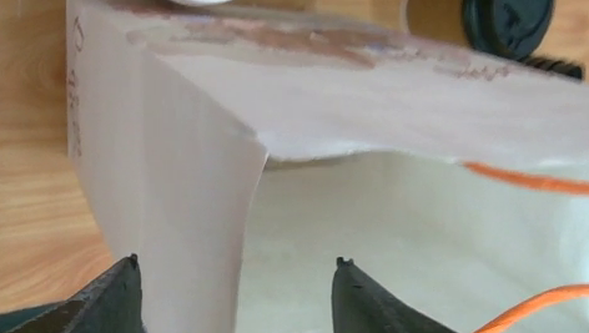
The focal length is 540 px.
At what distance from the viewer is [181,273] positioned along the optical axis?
16.5 centimetres

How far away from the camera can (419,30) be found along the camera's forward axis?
486 mm

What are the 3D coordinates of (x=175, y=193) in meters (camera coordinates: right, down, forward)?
(-0.038, 0.009, 0.169)

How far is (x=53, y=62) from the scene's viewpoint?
352 millimetres

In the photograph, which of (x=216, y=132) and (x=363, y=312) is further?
(x=216, y=132)

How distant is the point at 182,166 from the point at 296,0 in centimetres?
31.4

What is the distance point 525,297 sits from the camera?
27.4 cm

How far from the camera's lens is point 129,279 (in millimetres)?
122

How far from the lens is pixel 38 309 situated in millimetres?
376

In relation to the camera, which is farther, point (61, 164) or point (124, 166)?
point (61, 164)

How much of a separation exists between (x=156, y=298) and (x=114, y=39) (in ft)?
0.370

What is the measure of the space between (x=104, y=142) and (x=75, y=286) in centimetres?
18.1

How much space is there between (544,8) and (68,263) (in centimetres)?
41.8

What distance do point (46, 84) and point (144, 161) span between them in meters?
0.199

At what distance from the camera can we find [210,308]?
0.483ft

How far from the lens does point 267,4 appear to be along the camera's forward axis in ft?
1.419

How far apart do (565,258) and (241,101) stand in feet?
0.659

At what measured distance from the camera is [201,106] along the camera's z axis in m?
0.147

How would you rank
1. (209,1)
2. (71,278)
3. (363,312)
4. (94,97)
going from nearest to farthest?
(363,312)
(94,97)
(209,1)
(71,278)

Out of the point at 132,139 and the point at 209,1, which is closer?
the point at 132,139

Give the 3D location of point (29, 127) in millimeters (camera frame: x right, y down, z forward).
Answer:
(-179, -26, 351)

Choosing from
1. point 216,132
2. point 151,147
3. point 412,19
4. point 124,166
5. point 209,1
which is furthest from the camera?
point 412,19

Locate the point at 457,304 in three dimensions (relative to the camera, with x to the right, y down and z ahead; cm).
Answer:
(7.9, 6.8, 26.7)
